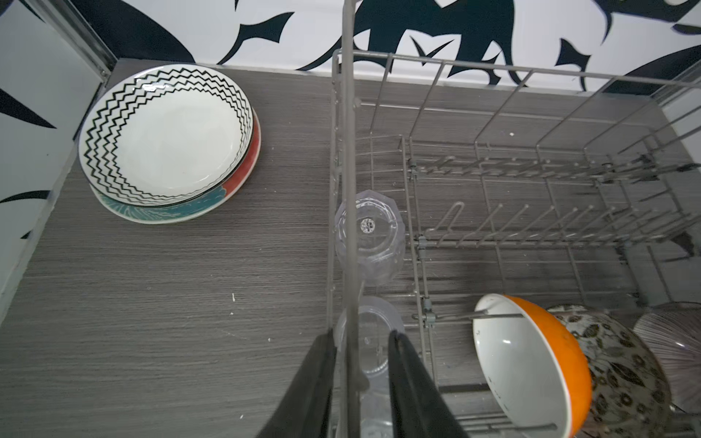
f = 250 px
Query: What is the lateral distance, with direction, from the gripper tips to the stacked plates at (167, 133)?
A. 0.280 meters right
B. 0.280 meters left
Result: B. 0.280 meters left
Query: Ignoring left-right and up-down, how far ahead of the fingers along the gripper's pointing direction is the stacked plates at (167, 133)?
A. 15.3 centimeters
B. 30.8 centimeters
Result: B. 30.8 centimeters
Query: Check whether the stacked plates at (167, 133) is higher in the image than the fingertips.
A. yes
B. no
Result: A. yes
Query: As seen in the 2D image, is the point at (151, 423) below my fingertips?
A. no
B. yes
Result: B. yes
